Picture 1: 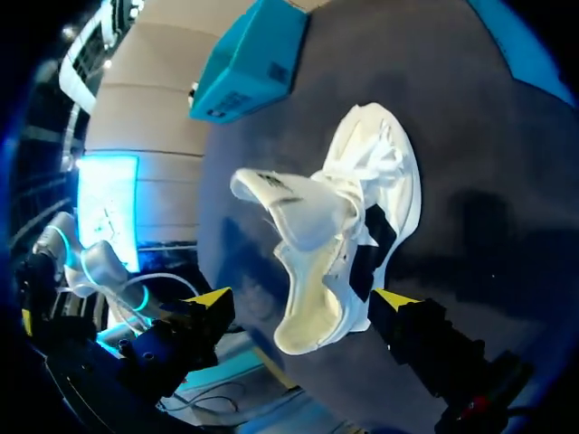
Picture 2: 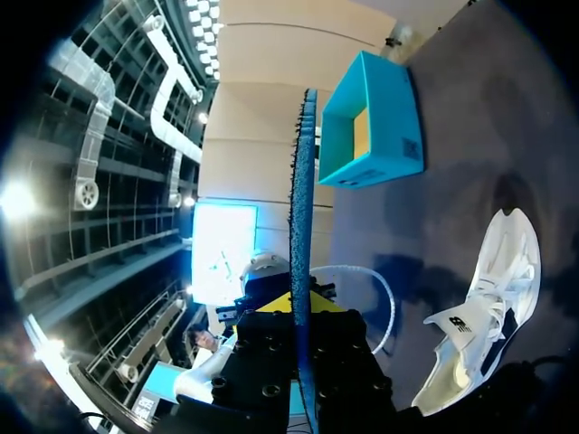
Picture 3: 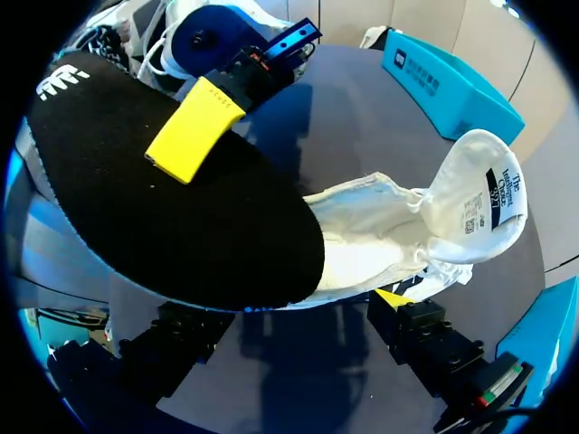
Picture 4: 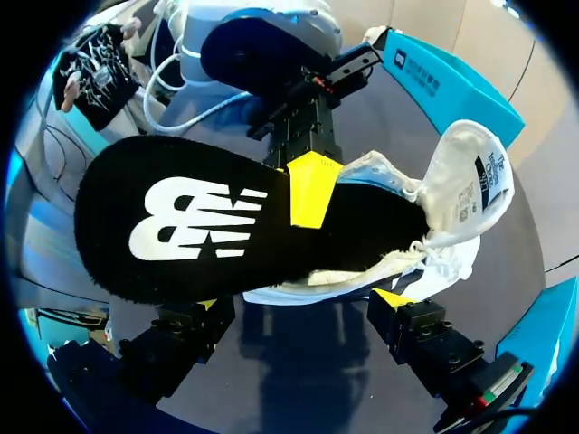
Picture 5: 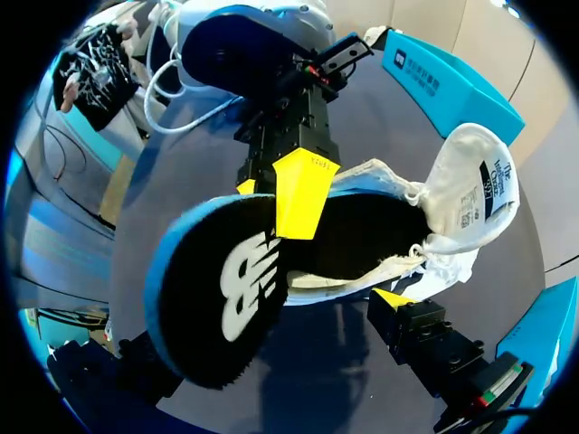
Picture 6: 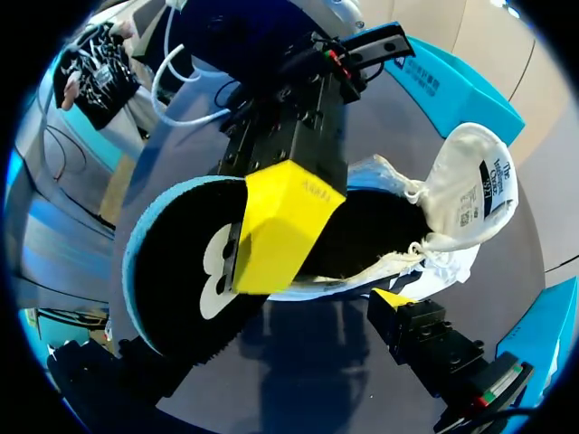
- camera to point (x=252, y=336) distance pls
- 17.3 centimeters.
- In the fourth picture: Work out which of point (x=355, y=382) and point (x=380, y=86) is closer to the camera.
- Point (x=355, y=382).
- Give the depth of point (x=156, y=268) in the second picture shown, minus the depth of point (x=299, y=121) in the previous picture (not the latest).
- 470.2 centimeters.
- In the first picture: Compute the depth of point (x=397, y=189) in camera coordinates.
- 16.1 centimeters.
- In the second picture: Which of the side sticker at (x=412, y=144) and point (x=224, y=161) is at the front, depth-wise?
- The side sticker at (x=412, y=144).
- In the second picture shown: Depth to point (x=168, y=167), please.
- 479.9 centimeters.
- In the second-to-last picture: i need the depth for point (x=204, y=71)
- 8.7 centimeters.
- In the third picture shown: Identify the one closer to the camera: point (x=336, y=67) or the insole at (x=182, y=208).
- The insole at (x=182, y=208).
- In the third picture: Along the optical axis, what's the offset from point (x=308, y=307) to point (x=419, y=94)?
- 12.2 centimeters.
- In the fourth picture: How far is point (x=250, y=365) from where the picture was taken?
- 15.9 centimeters.
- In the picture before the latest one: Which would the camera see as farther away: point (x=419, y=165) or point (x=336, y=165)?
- Point (x=419, y=165).
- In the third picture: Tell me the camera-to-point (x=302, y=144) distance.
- 26.8 centimeters.
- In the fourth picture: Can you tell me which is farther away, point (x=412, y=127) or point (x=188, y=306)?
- Point (x=412, y=127).
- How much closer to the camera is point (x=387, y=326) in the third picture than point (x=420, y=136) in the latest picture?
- 19.6 centimeters.
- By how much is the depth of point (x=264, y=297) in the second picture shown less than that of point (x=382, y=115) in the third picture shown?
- 10.3 centimeters.
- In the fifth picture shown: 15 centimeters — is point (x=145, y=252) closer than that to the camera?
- No.
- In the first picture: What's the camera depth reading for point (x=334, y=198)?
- 13.5 centimeters.
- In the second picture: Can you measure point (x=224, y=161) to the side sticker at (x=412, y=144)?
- 189.3 centimeters.
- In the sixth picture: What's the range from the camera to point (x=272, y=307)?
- 18.5 centimeters.
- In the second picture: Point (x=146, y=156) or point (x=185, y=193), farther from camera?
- Point (x=185, y=193).
